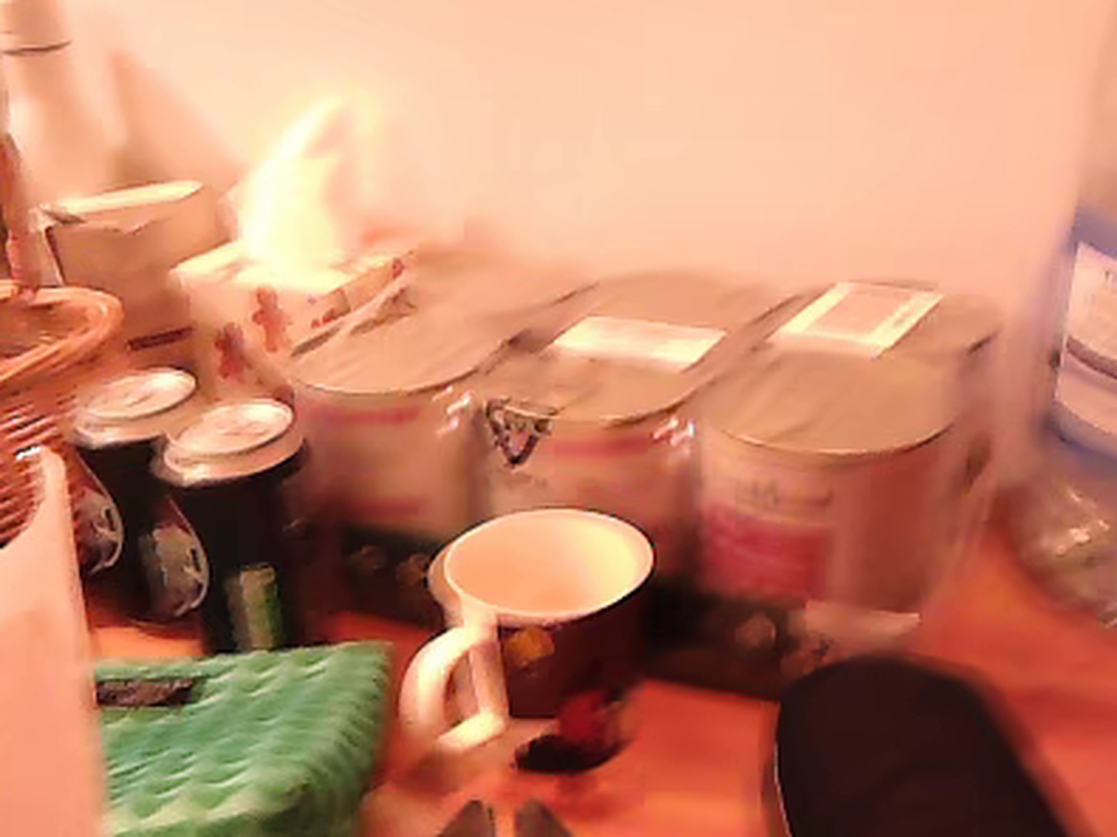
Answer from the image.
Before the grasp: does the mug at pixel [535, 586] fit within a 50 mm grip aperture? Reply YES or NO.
NO
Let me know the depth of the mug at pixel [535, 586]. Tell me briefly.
The z-distance from the camera to the mug at pixel [535, 586] is 506 mm.
